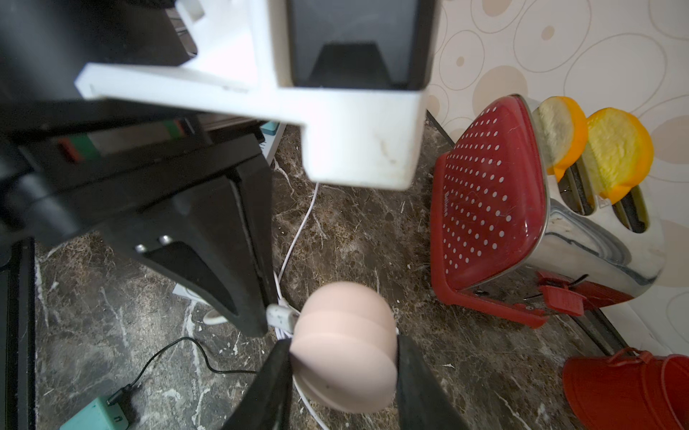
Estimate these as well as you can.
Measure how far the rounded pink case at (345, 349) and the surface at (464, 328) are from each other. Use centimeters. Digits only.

35.9

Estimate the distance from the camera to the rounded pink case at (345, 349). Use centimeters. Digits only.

7.9

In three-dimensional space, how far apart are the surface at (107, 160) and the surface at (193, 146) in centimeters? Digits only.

2.4

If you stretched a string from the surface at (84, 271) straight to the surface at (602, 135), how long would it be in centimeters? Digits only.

65.5

